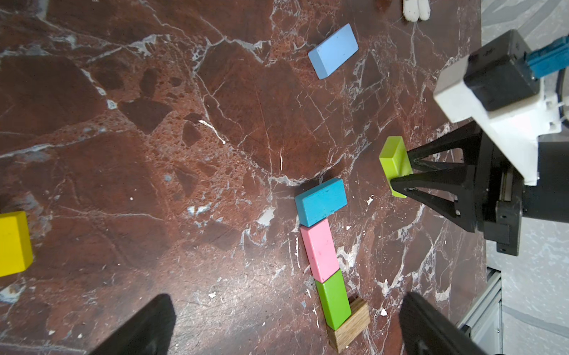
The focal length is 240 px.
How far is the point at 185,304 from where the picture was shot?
0.200 m

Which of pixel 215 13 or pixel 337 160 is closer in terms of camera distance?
pixel 215 13

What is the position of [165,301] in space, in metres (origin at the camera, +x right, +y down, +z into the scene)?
(-0.045, 0.043, 0.092)

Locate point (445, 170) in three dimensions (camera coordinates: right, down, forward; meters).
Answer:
(0.141, -0.006, 0.209)

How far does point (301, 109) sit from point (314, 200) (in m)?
0.090

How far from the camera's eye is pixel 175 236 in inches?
7.58

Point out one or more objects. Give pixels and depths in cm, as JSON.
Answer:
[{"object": "pink block", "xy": [320, 253], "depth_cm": 25.9}, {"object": "green block", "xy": [334, 299], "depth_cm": 27.4}, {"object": "tan block", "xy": [349, 326], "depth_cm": 29.3}, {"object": "light blue block", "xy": [334, 50], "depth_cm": 25.2}, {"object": "teal block", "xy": [320, 201], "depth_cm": 25.5}]

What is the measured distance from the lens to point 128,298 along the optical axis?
178mm

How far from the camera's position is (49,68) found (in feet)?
0.480

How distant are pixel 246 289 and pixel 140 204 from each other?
118 mm

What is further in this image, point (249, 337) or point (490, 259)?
point (490, 259)

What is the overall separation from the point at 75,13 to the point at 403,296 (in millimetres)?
480

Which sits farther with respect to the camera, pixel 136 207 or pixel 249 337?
pixel 249 337

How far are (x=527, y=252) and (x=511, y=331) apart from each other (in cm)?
22.4

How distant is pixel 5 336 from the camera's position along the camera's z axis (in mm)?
145

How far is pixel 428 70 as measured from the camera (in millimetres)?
386

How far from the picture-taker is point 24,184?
0.145 metres

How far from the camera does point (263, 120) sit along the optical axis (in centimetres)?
22.9
